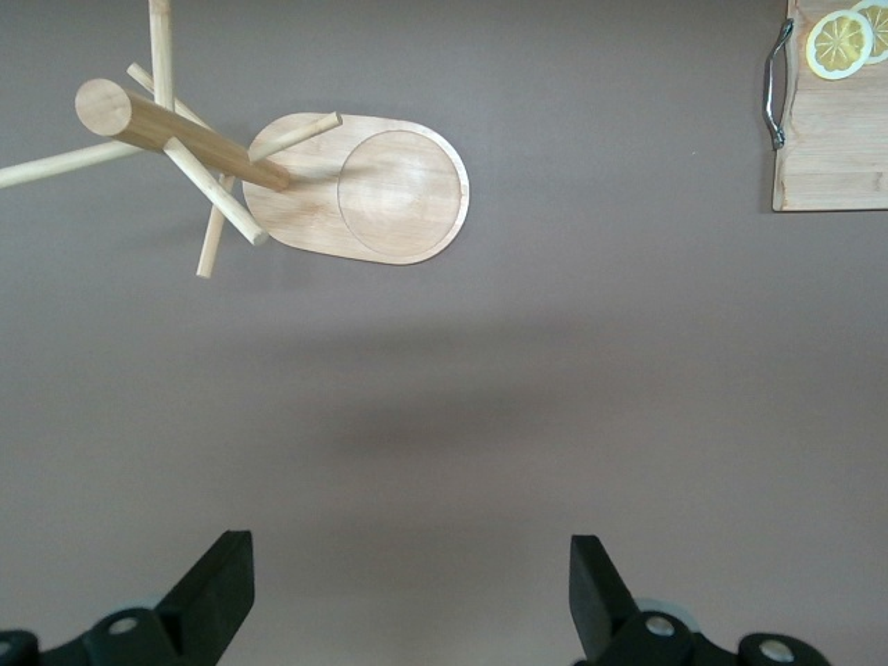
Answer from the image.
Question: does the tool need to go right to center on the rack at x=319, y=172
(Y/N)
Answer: N.

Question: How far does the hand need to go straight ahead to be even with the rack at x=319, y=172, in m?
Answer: 0.357

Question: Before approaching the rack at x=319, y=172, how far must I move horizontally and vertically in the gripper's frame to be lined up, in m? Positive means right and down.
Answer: [-0.111, -0.188]

